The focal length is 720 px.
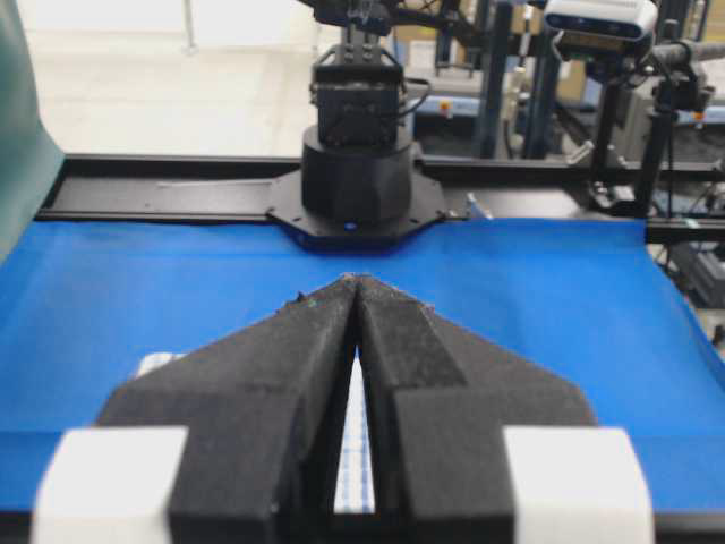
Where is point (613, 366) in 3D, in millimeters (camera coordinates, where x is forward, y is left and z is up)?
(103, -38, -15)

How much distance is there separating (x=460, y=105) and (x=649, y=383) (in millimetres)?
1886

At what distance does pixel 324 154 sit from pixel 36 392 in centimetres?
59.4

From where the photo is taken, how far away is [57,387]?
96mm

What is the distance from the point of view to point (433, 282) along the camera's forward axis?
0.668 meters

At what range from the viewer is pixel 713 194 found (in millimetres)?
807

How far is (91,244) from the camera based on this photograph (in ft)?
2.325

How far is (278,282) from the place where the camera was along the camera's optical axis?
0.651 metres

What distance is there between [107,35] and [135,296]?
158.34 inches

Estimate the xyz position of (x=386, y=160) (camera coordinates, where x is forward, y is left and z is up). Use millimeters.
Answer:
(677, -38, 98)

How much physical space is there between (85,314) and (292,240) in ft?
0.688

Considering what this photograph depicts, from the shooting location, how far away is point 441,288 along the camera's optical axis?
0.661 meters

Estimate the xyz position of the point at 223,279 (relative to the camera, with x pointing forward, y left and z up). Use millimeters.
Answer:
(656, 112, -13)

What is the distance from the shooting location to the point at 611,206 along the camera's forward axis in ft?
2.572

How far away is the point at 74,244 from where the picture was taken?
708mm

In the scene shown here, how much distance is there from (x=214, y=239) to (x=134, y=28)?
3.876 meters

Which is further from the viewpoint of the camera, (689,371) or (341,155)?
(341,155)

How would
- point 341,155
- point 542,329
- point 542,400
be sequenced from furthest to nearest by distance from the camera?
point 341,155 → point 542,329 → point 542,400

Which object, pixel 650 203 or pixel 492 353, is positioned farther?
pixel 650 203

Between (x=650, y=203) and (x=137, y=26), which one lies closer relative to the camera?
(x=650, y=203)

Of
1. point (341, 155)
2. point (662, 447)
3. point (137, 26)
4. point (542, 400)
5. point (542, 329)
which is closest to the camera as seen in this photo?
point (542, 400)

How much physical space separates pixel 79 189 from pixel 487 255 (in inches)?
17.98

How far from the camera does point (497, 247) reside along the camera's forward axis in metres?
0.726
